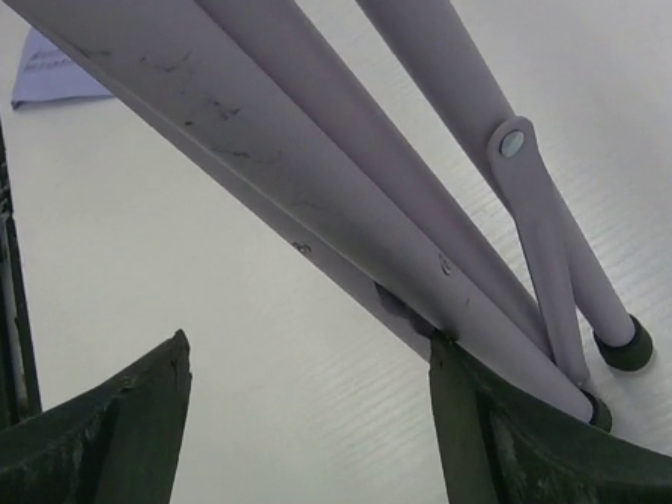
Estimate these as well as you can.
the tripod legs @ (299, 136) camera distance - 101 mm
